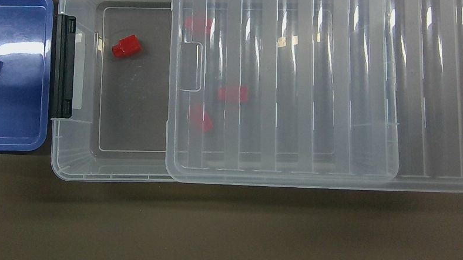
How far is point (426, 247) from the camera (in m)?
0.815
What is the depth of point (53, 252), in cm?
81.6
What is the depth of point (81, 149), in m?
0.839
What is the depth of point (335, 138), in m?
0.660
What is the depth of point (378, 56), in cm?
68.0
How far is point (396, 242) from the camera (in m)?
0.817
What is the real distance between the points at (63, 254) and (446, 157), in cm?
73.1
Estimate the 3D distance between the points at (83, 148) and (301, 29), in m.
0.492
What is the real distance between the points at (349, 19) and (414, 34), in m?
0.108
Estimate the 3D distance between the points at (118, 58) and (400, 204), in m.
0.655
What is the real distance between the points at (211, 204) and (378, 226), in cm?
34.2
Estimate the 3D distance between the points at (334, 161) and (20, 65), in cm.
64.2
